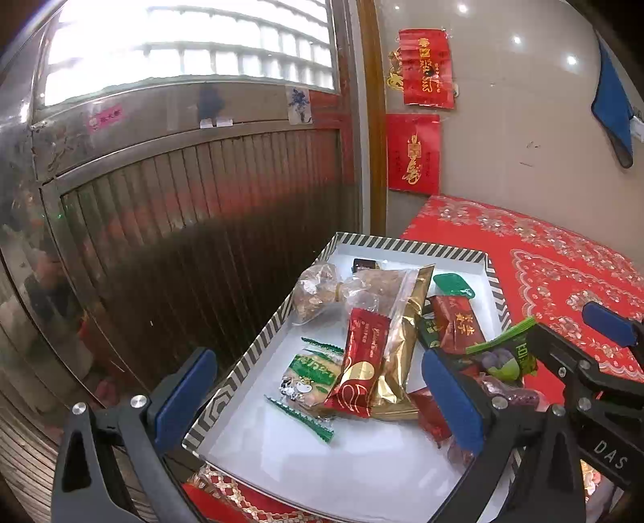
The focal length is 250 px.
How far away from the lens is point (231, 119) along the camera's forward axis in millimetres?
297

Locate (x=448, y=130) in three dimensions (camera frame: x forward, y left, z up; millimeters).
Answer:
(565, -389, 436)

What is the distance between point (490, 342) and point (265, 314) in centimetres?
42.5

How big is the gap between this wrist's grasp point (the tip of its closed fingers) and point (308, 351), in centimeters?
7.3

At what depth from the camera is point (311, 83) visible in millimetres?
418

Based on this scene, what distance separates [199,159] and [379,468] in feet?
1.290

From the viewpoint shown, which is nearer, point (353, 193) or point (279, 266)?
point (279, 266)

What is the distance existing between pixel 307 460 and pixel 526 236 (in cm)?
60.3

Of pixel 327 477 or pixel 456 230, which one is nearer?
pixel 327 477

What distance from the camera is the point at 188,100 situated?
229mm

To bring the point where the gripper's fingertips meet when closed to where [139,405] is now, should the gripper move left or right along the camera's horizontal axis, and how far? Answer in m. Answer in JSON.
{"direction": "left", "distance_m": 0.059}

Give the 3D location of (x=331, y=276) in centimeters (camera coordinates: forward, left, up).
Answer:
(24.2, -1.3, 0.1)

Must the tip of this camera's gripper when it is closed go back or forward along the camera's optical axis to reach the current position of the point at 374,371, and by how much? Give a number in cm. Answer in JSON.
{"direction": "forward", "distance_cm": 4.2}

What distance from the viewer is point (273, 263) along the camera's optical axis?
0.485 metres

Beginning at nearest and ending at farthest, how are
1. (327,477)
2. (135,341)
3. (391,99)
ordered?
1. (327,477)
2. (135,341)
3. (391,99)

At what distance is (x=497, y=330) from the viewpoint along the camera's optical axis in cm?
20.7

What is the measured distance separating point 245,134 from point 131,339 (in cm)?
34.8

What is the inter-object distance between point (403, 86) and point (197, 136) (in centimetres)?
64.8

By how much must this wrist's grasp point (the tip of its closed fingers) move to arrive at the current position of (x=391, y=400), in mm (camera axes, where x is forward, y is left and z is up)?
(27, -53, -54)

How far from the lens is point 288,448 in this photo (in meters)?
0.146

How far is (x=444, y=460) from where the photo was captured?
123 mm

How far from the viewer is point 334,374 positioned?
0.180m

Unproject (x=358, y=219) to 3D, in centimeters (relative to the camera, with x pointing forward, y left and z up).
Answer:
(77.6, -13.0, 18.7)

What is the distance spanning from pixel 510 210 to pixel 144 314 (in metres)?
0.912

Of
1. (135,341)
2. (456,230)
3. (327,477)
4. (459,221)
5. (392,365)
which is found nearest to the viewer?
(327,477)

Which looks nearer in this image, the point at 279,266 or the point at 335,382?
the point at 335,382

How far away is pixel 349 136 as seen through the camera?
588 millimetres
